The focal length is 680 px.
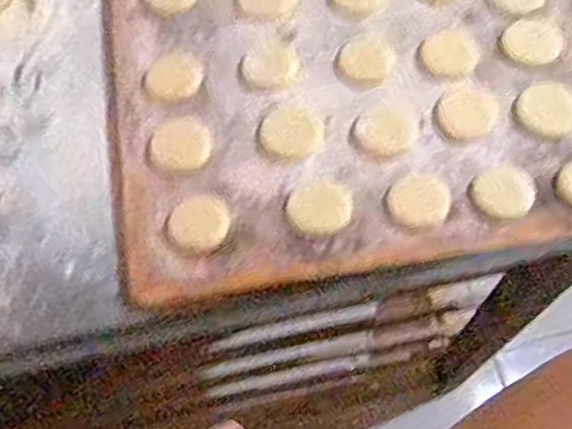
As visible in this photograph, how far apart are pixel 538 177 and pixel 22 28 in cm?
51.3

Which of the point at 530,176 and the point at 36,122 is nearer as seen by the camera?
the point at 530,176

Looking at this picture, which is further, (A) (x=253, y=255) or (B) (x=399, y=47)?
(B) (x=399, y=47)

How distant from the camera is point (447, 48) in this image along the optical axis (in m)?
0.617

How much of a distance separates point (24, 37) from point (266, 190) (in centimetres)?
30.6

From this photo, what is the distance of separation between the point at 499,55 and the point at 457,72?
0.146 ft

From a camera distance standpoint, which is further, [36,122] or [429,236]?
[36,122]

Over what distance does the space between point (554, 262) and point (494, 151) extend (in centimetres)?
10.7

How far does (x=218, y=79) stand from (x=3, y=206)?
220 millimetres

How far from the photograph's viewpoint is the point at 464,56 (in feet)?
2.013

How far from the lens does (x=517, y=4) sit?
0.629 meters

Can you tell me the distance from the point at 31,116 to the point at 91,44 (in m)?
0.092

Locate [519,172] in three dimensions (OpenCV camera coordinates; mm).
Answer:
(197, -36, 565)

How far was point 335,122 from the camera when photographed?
59.3 cm

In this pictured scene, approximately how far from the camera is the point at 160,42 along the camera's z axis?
64.5 centimetres

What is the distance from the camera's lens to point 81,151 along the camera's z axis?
62.9cm

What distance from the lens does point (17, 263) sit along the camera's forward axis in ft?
1.902

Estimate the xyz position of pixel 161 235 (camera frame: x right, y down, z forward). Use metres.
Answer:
(-0.103, 0.017, 0.565)

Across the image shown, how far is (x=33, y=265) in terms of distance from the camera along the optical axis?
1.901 ft

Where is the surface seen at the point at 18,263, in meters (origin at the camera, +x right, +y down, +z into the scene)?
(-0.226, 0.041, 0.580)

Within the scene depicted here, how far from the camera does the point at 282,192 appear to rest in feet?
1.875
